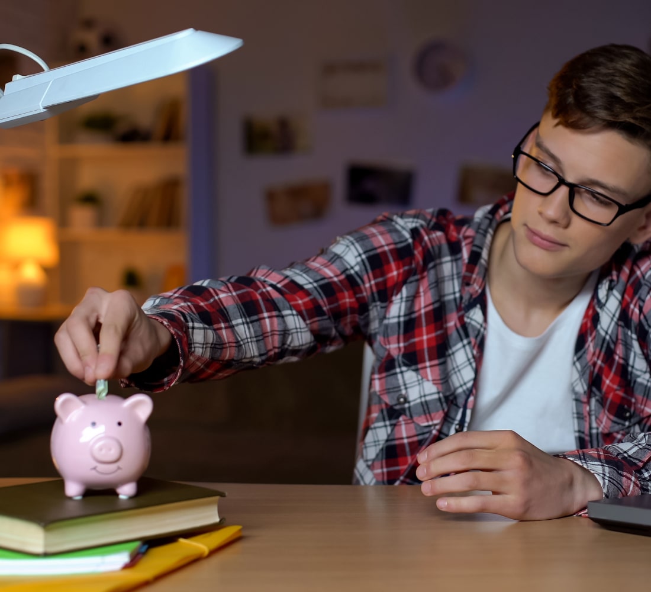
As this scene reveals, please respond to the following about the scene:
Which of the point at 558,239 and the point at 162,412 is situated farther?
the point at 162,412

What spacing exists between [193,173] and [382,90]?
122cm

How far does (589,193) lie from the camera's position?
1.17 m

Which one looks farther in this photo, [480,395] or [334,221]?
[334,221]

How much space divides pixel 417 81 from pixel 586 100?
11.8 ft

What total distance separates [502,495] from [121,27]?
4792 millimetres

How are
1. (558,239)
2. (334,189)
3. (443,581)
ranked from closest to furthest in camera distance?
(443,581), (558,239), (334,189)

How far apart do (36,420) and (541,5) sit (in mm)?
3620

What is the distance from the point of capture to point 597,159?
1.14 metres

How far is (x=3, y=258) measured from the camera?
4.77m

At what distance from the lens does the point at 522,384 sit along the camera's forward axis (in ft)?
4.45

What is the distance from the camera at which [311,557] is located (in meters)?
0.69

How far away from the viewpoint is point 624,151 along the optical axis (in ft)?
3.77

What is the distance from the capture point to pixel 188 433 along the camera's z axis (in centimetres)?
227

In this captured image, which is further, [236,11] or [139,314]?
[236,11]

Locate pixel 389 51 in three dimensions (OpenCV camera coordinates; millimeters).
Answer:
(375, -1441, 4645)

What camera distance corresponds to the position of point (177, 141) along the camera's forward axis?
4.75 metres

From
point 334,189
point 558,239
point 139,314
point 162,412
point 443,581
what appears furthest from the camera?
point 334,189

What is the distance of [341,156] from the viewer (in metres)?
4.71

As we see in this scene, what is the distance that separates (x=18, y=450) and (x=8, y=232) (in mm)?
3004

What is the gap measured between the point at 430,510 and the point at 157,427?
1.55 m

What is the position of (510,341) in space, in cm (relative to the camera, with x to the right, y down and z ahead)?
(31, 8, 134)

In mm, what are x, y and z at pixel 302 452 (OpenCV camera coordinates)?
(-62, 424, 2139)
